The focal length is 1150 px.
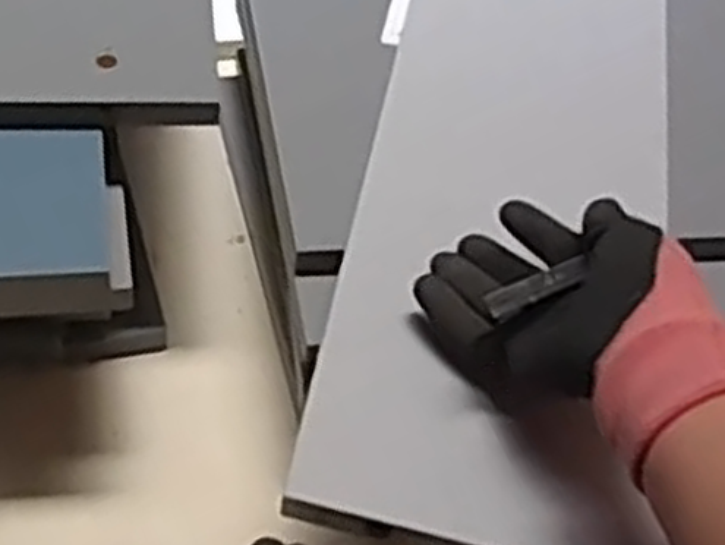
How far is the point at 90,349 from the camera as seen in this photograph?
68.8 centimetres

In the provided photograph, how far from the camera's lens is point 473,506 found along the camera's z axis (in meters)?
0.501

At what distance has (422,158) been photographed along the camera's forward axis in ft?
2.122

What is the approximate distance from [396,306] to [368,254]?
3.7 cm

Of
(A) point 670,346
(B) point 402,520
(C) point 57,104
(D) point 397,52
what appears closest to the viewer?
(A) point 670,346

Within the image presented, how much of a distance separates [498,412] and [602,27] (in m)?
0.326

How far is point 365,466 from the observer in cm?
50.7

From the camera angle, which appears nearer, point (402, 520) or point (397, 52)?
point (402, 520)

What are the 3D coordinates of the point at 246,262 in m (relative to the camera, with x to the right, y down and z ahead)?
(-0.077, -0.006, 0.762)

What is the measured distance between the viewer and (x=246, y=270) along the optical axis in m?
0.759

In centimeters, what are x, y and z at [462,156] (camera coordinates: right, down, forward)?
(5.5, -6.5, 65.7)

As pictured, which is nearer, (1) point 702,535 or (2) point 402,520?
(1) point 702,535

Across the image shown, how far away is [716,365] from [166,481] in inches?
13.26

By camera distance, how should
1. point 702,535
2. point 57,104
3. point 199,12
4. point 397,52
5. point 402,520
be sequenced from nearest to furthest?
point 702,535, point 402,520, point 57,104, point 199,12, point 397,52

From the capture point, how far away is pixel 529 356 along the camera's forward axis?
0.490 meters

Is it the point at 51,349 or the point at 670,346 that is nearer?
the point at 670,346

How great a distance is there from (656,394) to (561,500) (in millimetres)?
99

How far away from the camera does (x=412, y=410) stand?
1.732ft

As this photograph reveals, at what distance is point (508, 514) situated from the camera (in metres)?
0.500

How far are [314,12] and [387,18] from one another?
51mm

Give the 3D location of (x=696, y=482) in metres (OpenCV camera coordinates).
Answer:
(0.109, 0.070, 0.401)

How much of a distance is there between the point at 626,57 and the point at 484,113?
0.112 meters

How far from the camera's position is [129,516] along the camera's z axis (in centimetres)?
62.9
